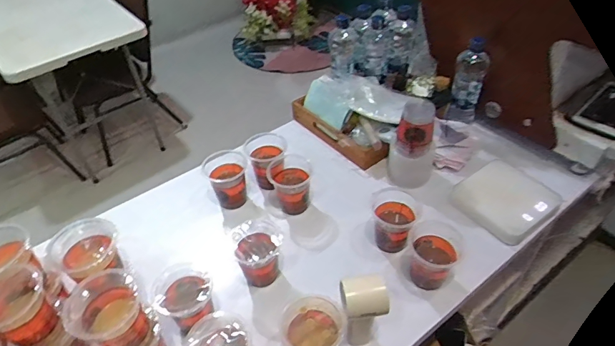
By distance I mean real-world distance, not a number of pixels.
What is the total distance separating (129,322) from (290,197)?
1.200 ft

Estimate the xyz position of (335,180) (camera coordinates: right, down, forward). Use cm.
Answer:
(6.2, 1.7, 94.8)

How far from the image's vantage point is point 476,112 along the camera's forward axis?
970 millimetres

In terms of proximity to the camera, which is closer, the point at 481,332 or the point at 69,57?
the point at 481,332

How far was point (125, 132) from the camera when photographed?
2.312 m

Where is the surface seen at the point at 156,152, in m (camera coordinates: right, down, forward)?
(-0.837, -0.113, 2.339)

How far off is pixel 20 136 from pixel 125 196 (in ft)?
1.886

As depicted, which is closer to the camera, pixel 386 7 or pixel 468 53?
pixel 468 53

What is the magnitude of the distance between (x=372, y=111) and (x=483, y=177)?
0.892 feet

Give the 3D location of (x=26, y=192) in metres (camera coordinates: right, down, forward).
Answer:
(-1.417, 0.099, 2.117)

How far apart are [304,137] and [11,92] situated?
5.860 feet

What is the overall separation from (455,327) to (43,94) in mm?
2171

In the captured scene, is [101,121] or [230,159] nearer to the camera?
[230,159]

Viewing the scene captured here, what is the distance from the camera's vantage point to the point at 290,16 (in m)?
2.753

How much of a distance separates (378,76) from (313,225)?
40.4 cm

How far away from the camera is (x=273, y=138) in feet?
2.930

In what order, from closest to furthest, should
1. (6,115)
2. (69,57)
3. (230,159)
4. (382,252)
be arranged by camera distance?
(382,252) < (230,159) < (69,57) < (6,115)

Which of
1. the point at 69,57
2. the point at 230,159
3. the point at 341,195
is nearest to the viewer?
the point at 230,159

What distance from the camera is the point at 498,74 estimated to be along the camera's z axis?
3.039 ft

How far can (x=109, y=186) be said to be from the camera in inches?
90.89

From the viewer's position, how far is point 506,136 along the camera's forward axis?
3.177 ft

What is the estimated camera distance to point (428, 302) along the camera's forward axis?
713 mm

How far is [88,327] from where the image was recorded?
534 mm
